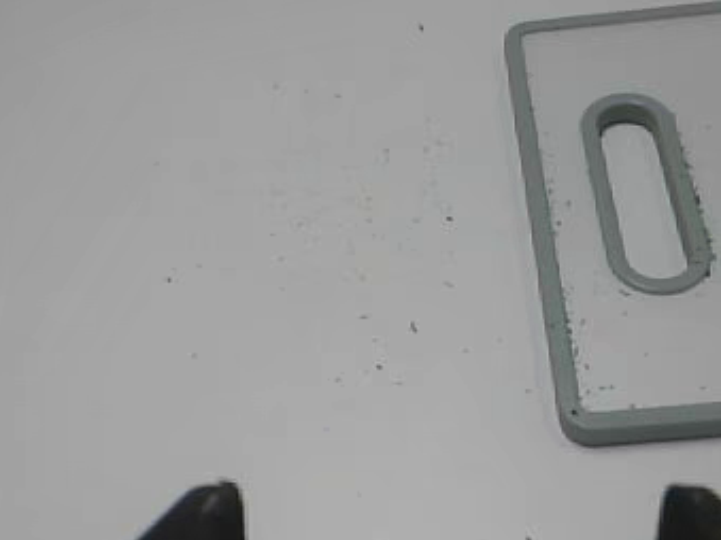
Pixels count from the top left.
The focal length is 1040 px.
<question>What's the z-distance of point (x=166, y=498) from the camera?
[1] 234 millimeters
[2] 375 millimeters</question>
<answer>[2] 375 millimeters</answer>
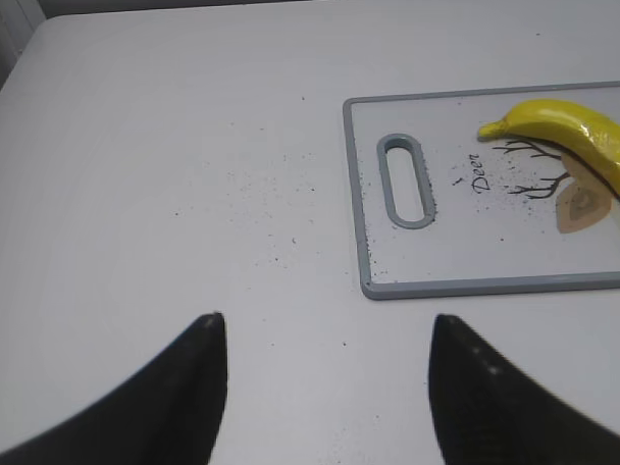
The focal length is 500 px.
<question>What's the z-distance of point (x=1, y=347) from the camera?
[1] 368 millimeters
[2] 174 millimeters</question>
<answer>[1] 368 millimeters</answer>
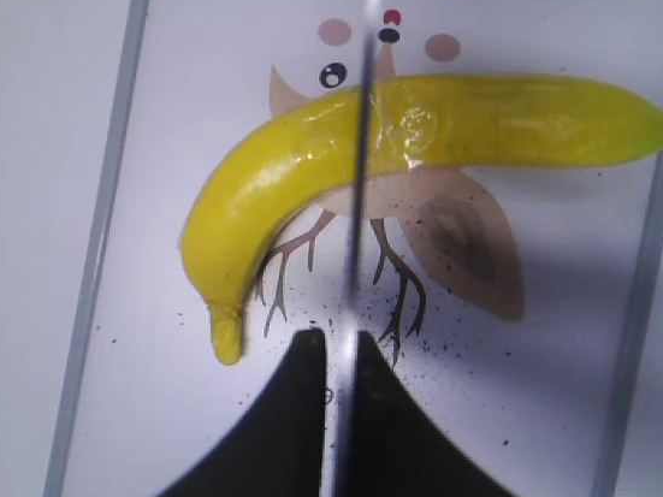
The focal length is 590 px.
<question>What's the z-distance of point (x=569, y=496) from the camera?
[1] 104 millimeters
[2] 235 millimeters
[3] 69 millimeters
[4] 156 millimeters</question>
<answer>[2] 235 millimeters</answer>
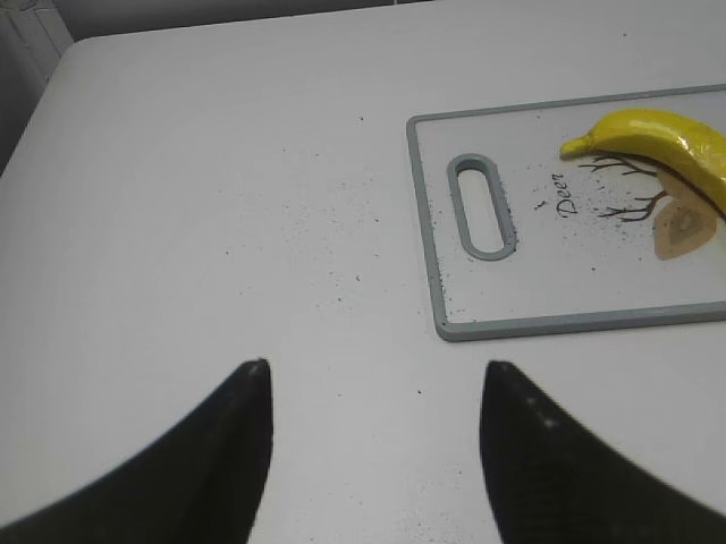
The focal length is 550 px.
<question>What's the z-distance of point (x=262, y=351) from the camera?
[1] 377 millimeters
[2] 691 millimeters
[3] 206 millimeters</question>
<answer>[1] 377 millimeters</answer>
